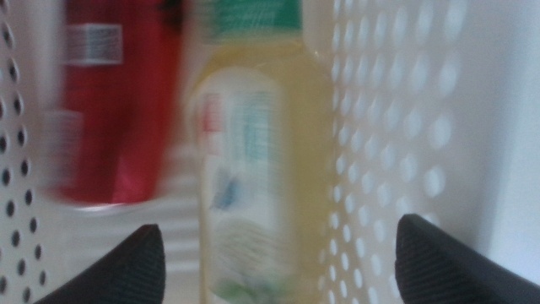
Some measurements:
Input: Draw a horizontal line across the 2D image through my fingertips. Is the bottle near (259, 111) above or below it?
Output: above
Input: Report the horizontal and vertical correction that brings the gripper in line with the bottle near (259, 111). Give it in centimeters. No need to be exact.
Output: left 1 and up 2
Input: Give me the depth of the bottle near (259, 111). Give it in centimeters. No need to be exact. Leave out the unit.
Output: 19
